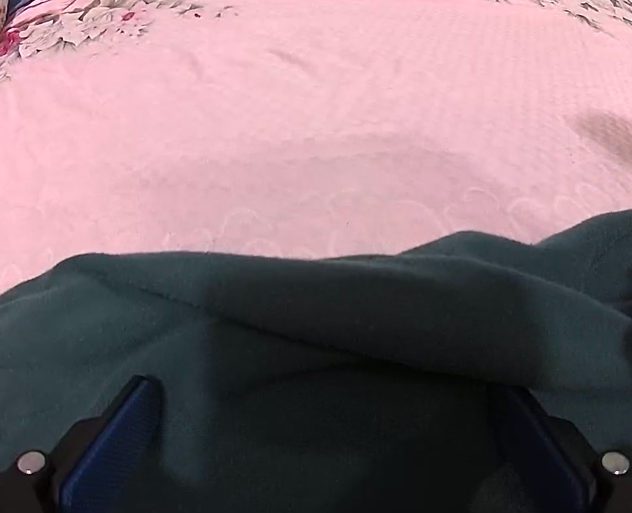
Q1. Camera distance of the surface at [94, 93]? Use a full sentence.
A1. The surface at [94, 93] sits 9.6 inches from the camera.

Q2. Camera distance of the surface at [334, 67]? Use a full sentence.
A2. The surface at [334, 67] sits 9.2 inches from the camera.

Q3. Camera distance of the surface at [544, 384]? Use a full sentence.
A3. The surface at [544, 384] sits 4.1 inches from the camera.

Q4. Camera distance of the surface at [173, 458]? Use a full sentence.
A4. The surface at [173, 458] sits 3.8 inches from the camera.

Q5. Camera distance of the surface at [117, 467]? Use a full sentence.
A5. The surface at [117, 467] sits 3.0 inches from the camera.

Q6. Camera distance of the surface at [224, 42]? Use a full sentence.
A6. The surface at [224, 42] sits 10.4 inches from the camera.

